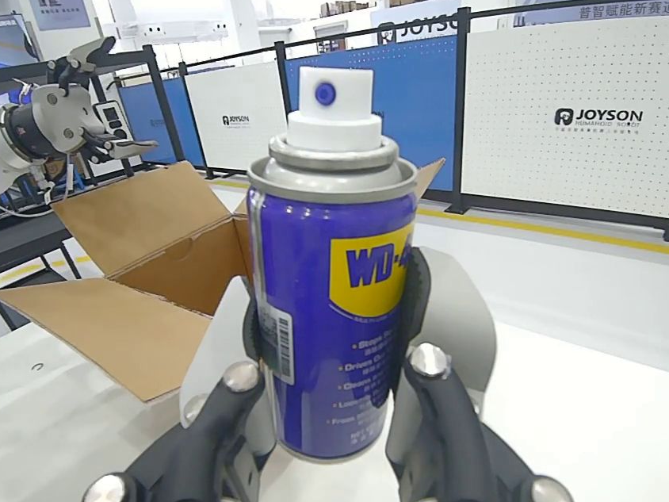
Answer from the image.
[request] Which is true of the box near [168, 248] compared with the blue spray can near [330, 196]: it is farther from the camera, or it is closer to the camera?
[reply] Farther.
[request] Pick the box near [168, 248] as your reference: is the blue spray can near [330, 196] to the left or to the right in the frame?
[reply] Right.
[request] Is the blue spray can near [330, 196] over 0.07 meters across? Reply YES or NO.
[reply] NO.
